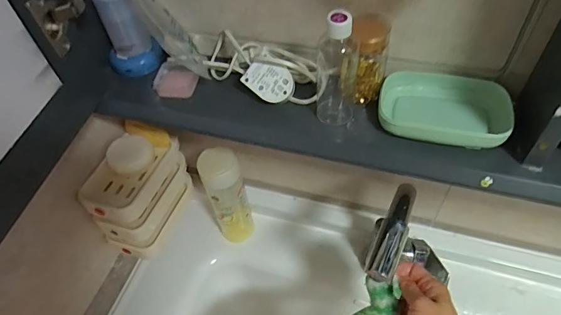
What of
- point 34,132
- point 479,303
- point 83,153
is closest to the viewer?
point 34,132

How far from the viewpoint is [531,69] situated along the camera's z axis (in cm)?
39.1

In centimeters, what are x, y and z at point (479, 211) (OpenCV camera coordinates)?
(30.3, 8.2, 60.2)

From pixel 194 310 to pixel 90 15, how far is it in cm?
47.0

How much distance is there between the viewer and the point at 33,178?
0.380m

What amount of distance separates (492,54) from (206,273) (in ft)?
1.761

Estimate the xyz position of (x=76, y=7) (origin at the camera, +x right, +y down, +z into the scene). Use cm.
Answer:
(-20.8, -15.4, 40.4)

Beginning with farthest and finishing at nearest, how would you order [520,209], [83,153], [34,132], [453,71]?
[520,209] → [83,153] → [453,71] → [34,132]

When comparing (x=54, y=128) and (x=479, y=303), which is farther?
(x=479, y=303)

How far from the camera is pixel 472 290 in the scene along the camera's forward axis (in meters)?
0.635

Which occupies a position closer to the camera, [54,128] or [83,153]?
[54,128]

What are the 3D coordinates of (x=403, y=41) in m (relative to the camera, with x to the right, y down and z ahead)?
(0.129, -0.122, 0.415)

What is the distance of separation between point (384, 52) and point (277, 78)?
0.116 metres

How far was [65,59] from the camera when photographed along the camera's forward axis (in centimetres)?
40.7

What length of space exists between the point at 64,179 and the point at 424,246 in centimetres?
52.0

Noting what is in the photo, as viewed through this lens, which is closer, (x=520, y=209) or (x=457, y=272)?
(x=520, y=209)

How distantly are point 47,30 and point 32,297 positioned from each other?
1.036 feet

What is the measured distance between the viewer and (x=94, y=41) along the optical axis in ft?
1.513

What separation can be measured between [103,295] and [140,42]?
389 millimetres

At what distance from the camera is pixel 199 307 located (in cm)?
66.3

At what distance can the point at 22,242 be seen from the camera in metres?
0.452

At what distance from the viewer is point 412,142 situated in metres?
0.396

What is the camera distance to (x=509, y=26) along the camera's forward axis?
0.370 metres
